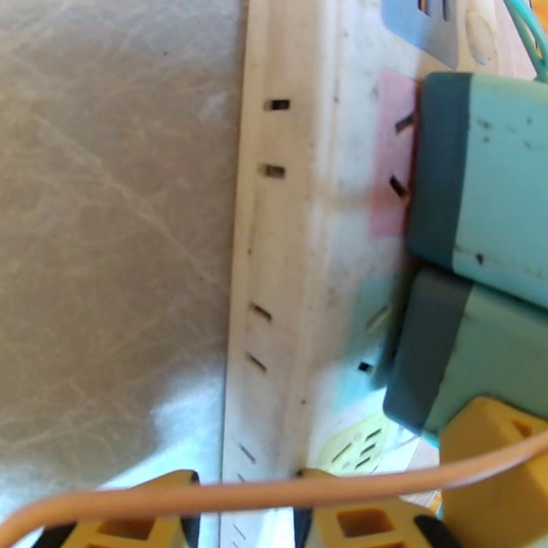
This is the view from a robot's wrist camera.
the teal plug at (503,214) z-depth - 54 millimetres.
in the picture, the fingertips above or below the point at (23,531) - Above.
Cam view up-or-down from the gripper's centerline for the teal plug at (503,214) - Up.
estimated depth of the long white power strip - 51 millimetres.
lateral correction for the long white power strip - Right.
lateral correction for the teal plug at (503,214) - Right.
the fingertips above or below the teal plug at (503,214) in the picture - Below.
